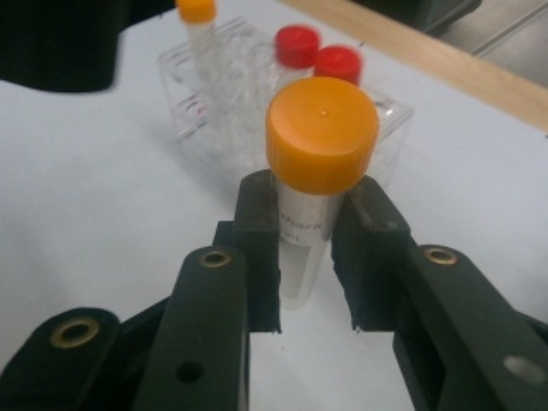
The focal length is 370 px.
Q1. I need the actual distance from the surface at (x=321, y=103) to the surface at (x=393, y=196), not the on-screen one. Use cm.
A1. about 22.1 centimetres

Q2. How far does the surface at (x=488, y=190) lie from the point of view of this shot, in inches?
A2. about 10.8 inches

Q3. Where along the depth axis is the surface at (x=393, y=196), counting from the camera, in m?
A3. about 0.272 metres

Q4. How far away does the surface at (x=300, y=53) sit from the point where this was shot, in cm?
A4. about 16.1 centimetres

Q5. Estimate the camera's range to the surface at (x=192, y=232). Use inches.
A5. about 10.0 inches

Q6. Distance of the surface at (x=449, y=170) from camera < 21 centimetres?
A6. no

